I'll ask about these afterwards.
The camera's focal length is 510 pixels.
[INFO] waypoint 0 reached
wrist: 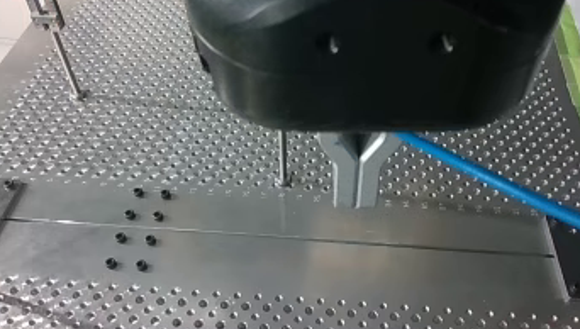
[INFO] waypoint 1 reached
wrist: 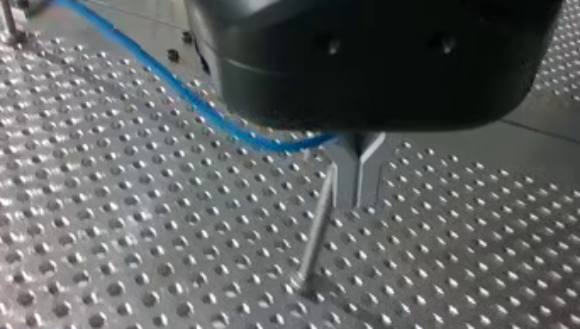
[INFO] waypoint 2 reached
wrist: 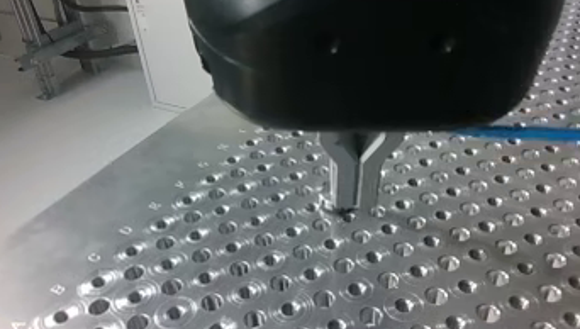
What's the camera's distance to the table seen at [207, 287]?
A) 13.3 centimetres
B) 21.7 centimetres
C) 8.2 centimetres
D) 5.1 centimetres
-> B
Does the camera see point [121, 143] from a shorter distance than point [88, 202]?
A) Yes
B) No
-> B
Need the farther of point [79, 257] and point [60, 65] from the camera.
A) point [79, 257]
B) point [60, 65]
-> B
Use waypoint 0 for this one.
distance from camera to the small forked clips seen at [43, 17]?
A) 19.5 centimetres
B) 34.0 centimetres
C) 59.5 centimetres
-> C
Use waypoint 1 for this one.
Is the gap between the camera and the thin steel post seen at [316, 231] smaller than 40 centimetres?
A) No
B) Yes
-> B
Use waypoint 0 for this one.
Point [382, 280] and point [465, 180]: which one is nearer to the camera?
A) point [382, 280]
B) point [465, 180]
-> A
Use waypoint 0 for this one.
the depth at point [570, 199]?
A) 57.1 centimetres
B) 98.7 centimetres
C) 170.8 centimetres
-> A
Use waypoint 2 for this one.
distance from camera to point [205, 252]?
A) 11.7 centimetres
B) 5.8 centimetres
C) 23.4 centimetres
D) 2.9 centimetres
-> C
